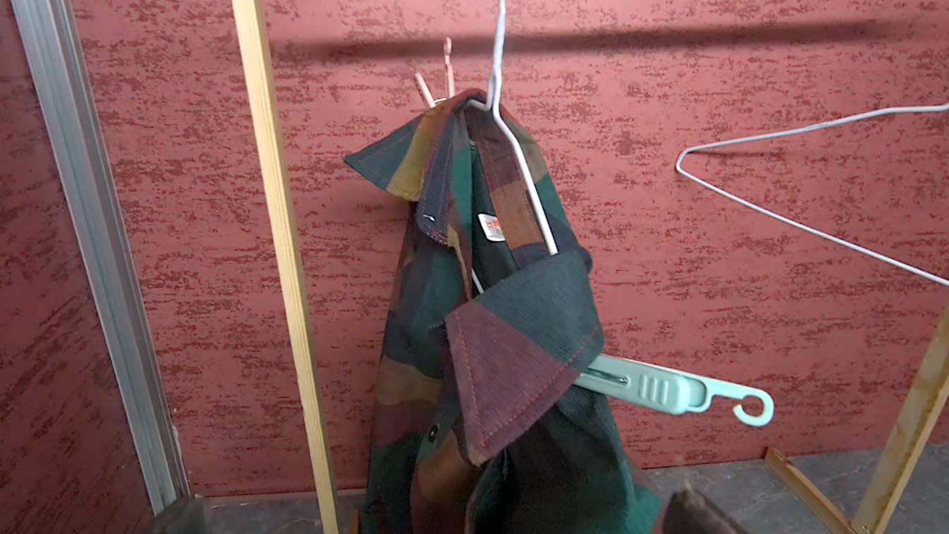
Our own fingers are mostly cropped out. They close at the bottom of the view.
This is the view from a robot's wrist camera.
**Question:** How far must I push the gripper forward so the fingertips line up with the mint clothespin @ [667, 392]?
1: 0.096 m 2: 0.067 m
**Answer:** 2

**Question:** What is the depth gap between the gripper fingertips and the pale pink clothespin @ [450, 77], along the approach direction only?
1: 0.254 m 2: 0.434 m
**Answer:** 2

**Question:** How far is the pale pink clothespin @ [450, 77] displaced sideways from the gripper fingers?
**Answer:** 0.014 m right.

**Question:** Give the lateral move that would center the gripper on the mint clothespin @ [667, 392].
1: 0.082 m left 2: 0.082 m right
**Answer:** 2

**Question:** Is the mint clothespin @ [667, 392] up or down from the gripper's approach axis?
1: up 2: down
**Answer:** 2

